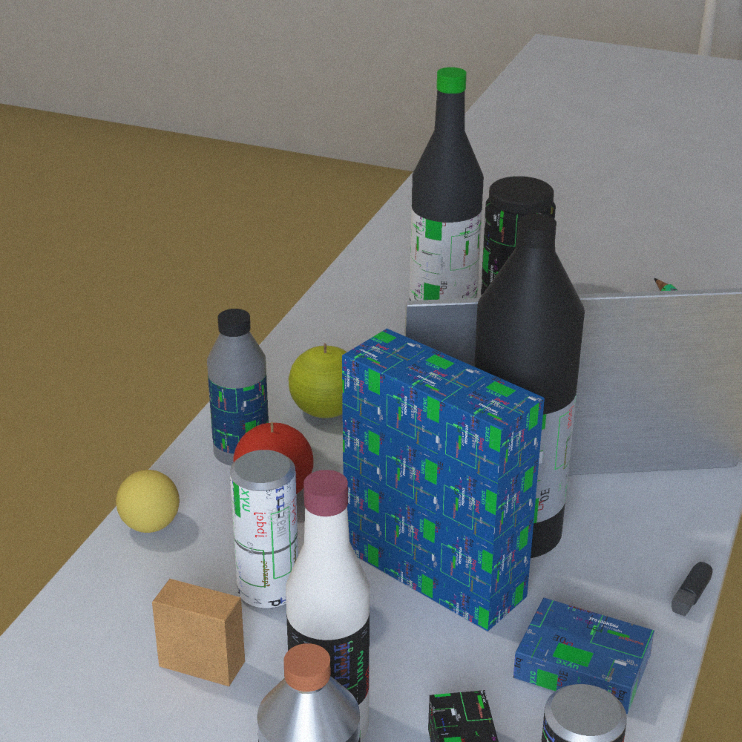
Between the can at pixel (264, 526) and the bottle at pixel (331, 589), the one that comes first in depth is the bottle.
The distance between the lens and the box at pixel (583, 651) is 1075 mm.
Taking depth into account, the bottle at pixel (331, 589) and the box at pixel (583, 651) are 244 mm apart.
